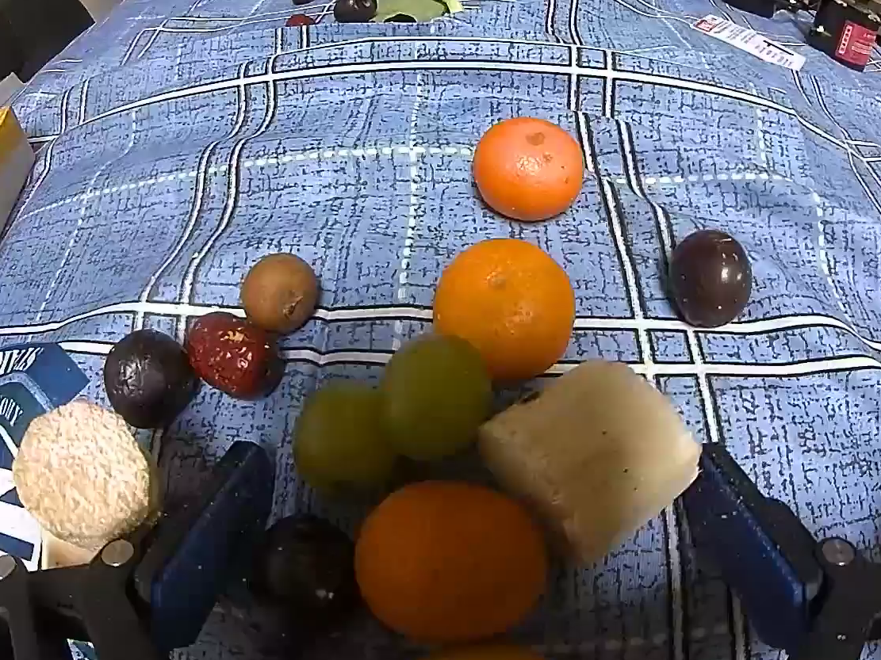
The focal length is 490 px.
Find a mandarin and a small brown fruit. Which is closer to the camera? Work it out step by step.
Mandarin: pixel (529, 169), depth ≈ 14.4 cm
Small brown fruit: pixel (281, 291), depth ≈ 12.4 cm
Compare the depths: 12.4 < 14.4
Answer: small brown fruit
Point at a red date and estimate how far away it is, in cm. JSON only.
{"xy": [233, 353], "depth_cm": 11.3}
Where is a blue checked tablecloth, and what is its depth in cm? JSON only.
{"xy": [838, 215], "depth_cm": 14.7}
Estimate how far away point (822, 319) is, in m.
0.13
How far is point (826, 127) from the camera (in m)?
0.21
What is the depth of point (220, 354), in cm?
11.3
